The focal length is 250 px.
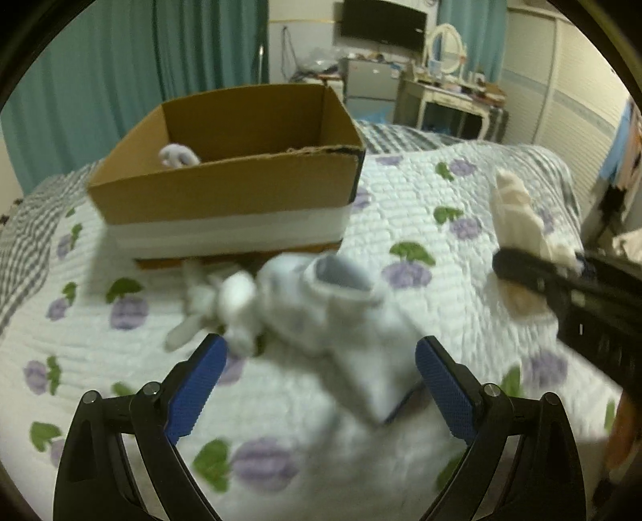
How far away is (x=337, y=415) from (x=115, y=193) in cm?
21.6

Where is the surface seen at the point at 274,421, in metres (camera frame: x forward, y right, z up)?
(0.137, -0.028, -0.098)

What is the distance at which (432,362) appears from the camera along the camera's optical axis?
92 millimetres

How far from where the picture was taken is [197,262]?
199 mm

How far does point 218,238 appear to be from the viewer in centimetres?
18.1

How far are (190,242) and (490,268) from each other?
11.20 inches

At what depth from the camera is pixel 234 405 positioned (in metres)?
0.141

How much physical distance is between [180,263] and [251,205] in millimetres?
100

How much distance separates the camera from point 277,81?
152.7 centimetres

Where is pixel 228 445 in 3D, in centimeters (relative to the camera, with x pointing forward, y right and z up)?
(12.5, -5.9, -11.5)

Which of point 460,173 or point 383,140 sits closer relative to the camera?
point 460,173

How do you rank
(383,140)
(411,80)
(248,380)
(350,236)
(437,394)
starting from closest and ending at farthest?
(437,394), (248,380), (350,236), (383,140), (411,80)

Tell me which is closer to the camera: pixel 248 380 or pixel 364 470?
pixel 364 470

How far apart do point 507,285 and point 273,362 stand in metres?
0.156

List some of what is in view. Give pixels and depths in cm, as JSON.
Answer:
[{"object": "open cardboard box", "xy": [225, 192], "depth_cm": 14.8}]

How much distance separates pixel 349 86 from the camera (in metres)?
1.347

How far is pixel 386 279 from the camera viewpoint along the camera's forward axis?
0.714 feet

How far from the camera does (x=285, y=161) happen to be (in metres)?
0.140
